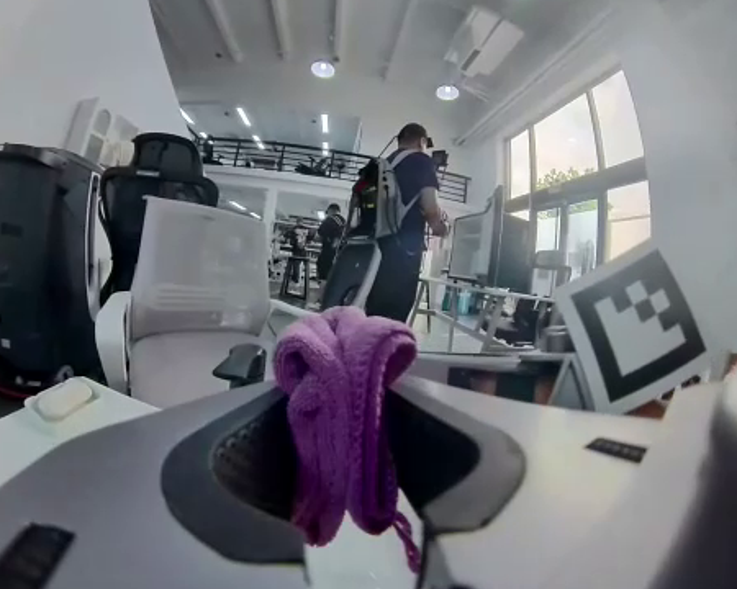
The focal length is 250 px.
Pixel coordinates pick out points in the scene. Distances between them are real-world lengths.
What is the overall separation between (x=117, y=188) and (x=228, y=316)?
2.239ft

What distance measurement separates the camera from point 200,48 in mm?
3215

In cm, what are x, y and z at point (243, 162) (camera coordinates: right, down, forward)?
(-311.0, -328.3, 515.3)

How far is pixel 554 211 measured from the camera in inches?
154.65

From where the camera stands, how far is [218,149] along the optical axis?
4.886 metres

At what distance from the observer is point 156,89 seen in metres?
1.647

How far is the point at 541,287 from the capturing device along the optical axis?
4.174 metres

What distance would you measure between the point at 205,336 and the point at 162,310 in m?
0.165

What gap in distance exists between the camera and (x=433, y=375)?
0.150m

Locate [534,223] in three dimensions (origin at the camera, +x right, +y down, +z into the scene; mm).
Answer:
(3356, -1312, 4445)

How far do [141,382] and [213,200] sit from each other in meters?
0.665

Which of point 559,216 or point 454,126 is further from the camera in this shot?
point 454,126

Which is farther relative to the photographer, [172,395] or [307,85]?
[307,85]

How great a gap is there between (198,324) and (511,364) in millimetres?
879

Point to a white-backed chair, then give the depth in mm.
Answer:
[198, 293], 710 mm

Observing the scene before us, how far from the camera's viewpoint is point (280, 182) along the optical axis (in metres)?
5.031

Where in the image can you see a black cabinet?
(27, 257)

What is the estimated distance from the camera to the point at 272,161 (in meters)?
5.314

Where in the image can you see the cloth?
(338, 404)
